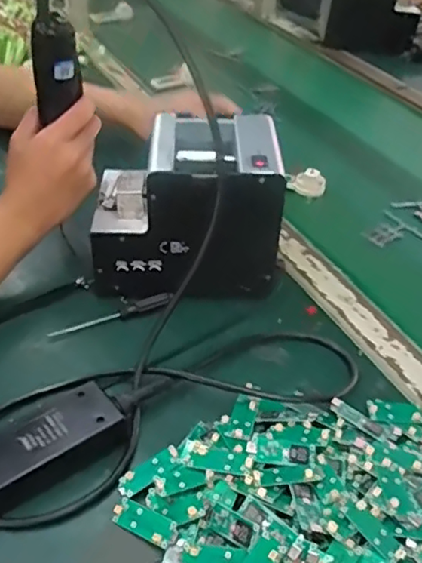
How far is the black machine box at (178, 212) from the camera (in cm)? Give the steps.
Opposite edges: (96, 207), (284, 207)
True span ≈ 19.0 cm
Span in the image = 284 − 96 = 188 px
Focal length ≈ 590 px
Distance from the camera = focal length × true span / span in the image = 590 × 19.0 / 188 = 59.6 cm
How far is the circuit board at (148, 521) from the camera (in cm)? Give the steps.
Opposite edges: (114, 506), (174, 539)
True span ≈ 4.9 cm
Span in the image = √((174 − 114)² + (539 − 506)²) = 68 px
Distance from the camera = focal length × true span / span in the image = 590 × 4.9 / 68 = 42.5 cm
